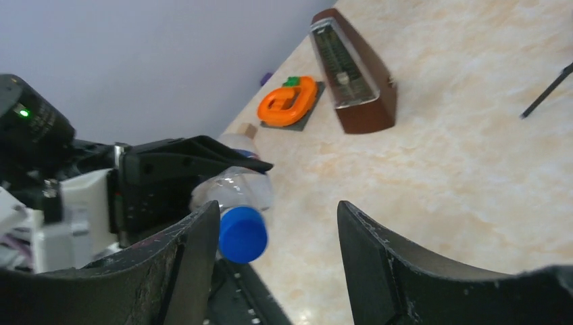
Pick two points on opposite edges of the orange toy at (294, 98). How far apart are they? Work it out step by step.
True size ≈ 14.0 cm
Endpoints: (264, 122), (315, 82)
Size in pixels = √((315 − 264)² + (122 − 82)²) = 65 px
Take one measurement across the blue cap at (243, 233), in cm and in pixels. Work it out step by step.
True size ≈ 3.3 cm
Endpoints: (243, 206), (243, 263)
Size in pixels = 263 − 206 = 57 px
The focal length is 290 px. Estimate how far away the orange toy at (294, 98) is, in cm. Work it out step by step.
Distance from the camera = focal length × true size / size in pixels = 290 × 14.0 / 65 = 62.5 cm
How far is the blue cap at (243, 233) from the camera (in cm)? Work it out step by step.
Distance from the camera = focal length × true size / size in pixels = 290 × 3.3 / 57 = 16.8 cm
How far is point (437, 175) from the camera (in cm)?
40.3
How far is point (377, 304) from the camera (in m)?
0.086
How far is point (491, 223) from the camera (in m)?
0.339
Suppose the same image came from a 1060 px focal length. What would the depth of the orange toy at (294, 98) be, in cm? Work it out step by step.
Distance from the camera = focal length × true size / size in pixels = 1060 × 14.0 / 65 = 228.3 cm
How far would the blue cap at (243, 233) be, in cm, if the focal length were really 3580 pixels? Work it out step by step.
Distance from the camera = focal length × true size / size in pixels = 3580 × 3.3 / 57 = 207.3 cm
